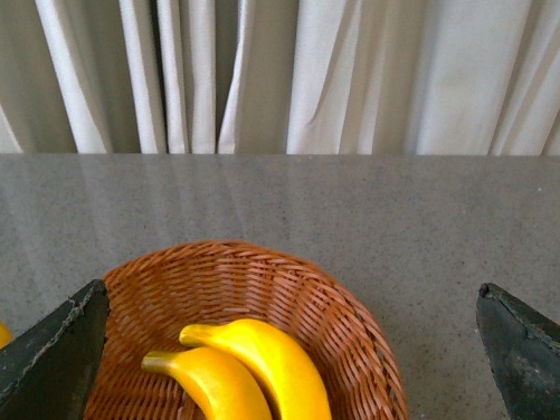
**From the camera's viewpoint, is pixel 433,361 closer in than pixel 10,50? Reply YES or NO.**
YES.

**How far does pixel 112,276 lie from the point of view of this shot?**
34.4 cm.

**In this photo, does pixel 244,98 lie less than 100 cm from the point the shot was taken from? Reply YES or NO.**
YES.

